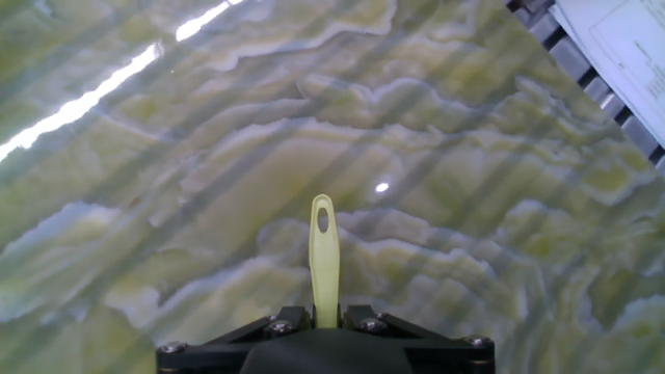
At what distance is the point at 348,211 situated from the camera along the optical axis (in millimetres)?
298

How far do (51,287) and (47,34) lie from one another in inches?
5.82

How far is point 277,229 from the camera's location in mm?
286

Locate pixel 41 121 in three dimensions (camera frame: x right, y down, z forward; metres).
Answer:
(-0.168, -0.035, 0.269)

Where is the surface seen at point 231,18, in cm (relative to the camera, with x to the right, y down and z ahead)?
(-6.8, -10.7, 30.8)

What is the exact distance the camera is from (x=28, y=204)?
10.17 inches

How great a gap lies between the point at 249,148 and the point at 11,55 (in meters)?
0.146

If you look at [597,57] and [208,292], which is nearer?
[208,292]

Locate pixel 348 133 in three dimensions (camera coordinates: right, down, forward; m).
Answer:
(0.009, -0.032, 0.309)

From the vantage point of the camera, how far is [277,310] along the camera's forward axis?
0.275 metres

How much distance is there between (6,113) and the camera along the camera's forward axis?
0.266 metres

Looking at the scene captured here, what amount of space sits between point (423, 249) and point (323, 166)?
84mm

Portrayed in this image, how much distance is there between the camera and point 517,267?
0.314 meters

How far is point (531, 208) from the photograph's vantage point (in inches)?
12.83

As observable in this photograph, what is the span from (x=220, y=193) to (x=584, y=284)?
0.821 feet

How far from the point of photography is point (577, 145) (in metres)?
0.345

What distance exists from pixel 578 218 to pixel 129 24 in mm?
325

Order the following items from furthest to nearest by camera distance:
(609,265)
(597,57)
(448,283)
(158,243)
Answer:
1. (597,57)
2. (609,265)
3. (448,283)
4. (158,243)

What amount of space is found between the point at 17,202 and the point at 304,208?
15.9 cm

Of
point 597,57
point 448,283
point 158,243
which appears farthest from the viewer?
point 597,57

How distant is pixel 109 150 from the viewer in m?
0.274

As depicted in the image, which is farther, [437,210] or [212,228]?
[437,210]

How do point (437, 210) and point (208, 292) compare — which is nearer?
point (208, 292)
